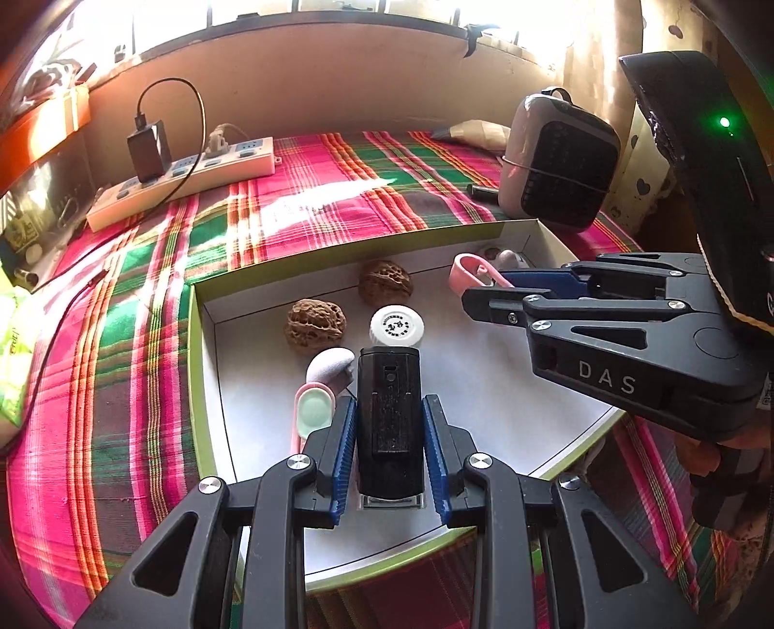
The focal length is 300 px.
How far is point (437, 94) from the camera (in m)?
0.409
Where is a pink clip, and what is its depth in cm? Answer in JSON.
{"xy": [466, 269], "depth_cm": 16.5}
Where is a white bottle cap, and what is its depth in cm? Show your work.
Pixel: (396, 326)
Edges: (370, 324), (424, 326)
Size in pixels = √((424 - 370)² + (326 - 324)²) = 54 px
Actual size ≈ 2.6 cm
Depth = focal length × actual size / size in pixels = 300 × 2.6 / 54 = 14.4 cm
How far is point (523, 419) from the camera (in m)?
0.141
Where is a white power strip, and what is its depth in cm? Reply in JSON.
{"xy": [248, 160], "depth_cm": 25.5}
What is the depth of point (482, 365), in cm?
15.9
